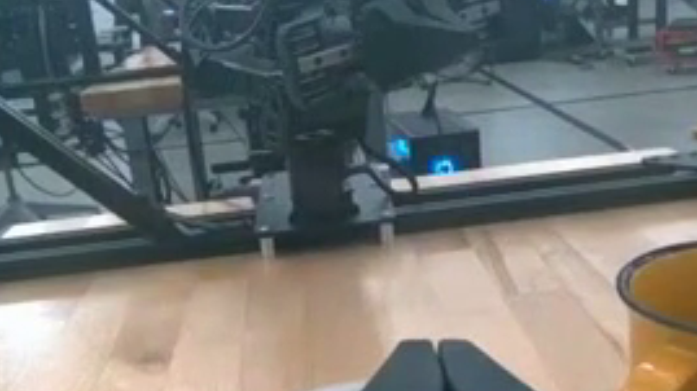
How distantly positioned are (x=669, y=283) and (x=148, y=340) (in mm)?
364

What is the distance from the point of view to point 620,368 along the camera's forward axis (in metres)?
0.49

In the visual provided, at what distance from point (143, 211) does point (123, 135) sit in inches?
54.52

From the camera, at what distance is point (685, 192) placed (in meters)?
0.78

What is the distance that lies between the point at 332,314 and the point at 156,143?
1.62 m

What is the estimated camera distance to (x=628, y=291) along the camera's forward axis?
36.4 centimetres

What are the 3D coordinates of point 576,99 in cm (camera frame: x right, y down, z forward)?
(129.0, -53.6, 477.1)

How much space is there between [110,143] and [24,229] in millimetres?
1253

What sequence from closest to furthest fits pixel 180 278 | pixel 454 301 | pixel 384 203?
pixel 454 301
pixel 180 278
pixel 384 203

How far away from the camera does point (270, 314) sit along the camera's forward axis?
61.8cm

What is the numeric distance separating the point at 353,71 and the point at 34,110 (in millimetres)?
1661

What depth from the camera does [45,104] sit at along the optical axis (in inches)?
82.76

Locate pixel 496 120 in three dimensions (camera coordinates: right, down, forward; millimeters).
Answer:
(783, -392, 4477)

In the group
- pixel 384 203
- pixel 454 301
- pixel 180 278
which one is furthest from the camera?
pixel 384 203

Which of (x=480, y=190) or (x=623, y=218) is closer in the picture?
(x=623, y=218)

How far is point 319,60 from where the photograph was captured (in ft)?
2.05

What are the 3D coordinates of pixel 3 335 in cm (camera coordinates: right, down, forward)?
(-26.0, 10.6, 63.3)

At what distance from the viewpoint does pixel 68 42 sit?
8.268 feet

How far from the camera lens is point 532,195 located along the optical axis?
78.5cm

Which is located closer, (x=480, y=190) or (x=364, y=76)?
(x=364, y=76)

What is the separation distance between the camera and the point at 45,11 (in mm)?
2436

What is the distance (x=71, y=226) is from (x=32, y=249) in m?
0.05

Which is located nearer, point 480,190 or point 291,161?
point 291,161
